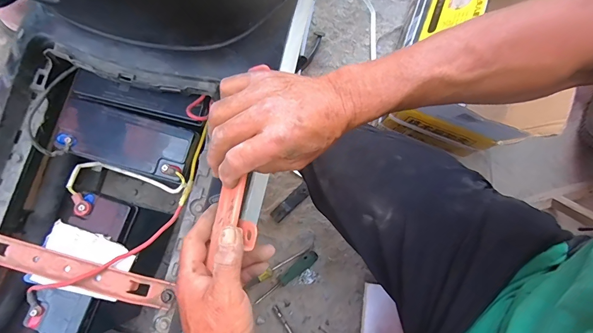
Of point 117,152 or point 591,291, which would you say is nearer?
point 591,291

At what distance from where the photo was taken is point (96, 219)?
0.403m

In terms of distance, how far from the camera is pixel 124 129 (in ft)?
1.393

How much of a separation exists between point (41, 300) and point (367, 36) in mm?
834

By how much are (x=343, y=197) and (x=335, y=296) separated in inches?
12.65

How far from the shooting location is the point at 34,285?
0.382 meters

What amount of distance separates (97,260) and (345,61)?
27.01 inches

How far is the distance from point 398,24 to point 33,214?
872mm

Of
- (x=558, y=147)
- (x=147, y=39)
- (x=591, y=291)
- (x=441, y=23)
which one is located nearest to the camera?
(x=591, y=291)

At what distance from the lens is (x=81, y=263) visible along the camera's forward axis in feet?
1.271

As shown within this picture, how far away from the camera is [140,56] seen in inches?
15.50

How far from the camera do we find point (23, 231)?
18.90 inches

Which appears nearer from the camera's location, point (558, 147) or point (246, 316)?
point (246, 316)

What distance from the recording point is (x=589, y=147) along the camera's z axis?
760 mm

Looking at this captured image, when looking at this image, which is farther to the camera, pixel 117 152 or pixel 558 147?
pixel 558 147

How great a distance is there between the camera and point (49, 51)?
0.411m

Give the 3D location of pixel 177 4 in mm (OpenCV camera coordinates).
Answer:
(-113, -153, 310)

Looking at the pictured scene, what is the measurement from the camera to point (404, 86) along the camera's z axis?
0.292 meters

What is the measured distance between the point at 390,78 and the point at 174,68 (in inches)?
10.10

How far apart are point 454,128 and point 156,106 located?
0.488 meters

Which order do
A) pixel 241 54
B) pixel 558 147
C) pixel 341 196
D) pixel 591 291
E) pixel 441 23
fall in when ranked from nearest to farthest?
pixel 591 291 → pixel 241 54 → pixel 341 196 → pixel 441 23 → pixel 558 147

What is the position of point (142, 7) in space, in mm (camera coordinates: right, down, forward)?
(-148, -152, 315)

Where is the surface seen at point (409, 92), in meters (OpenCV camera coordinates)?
(0.099, -0.065, 0.294)
